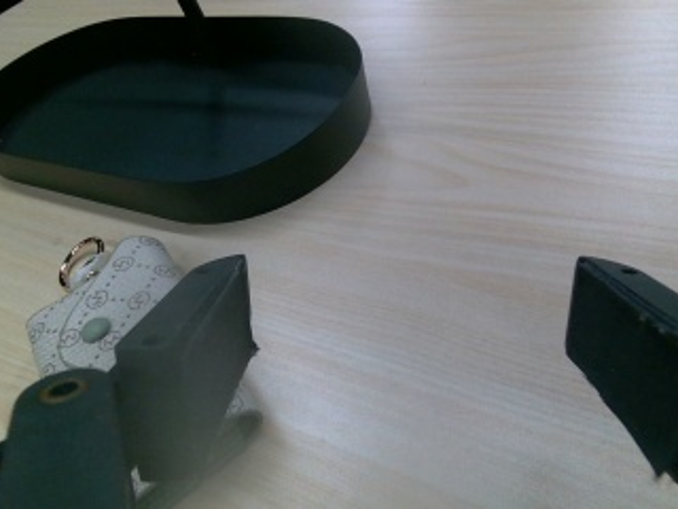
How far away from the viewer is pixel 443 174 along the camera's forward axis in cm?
22.3

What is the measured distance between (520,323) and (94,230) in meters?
0.225

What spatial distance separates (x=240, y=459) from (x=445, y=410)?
0.239ft

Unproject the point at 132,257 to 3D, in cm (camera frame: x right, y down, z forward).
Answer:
(-8.7, 0.1, 20.1)

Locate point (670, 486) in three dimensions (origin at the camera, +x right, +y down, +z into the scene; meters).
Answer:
(0.094, 0.066, 0.124)

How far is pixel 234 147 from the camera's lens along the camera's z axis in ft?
0.903

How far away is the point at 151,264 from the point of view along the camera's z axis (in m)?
0.198

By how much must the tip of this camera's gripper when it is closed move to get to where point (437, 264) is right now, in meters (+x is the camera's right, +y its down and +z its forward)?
(0.026, -0.002, 0.080)

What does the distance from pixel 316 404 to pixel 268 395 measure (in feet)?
0.065

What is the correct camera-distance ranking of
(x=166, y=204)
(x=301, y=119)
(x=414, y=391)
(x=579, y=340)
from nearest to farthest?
(x=579, y=340)
(x=414, y=391)
(x=166, y=204)
(x=301, y=119)

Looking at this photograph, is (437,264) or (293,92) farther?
(293,92)

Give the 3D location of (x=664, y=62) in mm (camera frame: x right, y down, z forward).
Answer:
(176, -104, 236)

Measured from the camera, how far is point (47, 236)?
0.874ft

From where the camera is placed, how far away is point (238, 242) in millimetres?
227

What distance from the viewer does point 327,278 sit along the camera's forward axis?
0.660 feet

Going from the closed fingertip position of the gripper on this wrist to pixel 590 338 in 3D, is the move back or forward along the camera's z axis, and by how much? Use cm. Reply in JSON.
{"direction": "back", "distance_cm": 2.5}

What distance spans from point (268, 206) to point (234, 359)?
15.1 cm

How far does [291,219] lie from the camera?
229 mm

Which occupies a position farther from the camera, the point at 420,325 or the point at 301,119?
the point at 301,119

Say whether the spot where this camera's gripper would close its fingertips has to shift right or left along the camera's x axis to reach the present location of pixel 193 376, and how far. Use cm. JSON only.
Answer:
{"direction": "left", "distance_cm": 3.8}

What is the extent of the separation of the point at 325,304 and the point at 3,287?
177 mm

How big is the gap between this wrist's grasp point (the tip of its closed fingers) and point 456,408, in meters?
0.067

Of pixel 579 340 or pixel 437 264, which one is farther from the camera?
pixel 437 264

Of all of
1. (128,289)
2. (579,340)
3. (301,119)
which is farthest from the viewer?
(301,119)

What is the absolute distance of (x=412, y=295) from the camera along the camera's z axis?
18.5 cm

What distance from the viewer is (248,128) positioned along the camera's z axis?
28.2 cm

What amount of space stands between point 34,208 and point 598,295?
12.22 inches
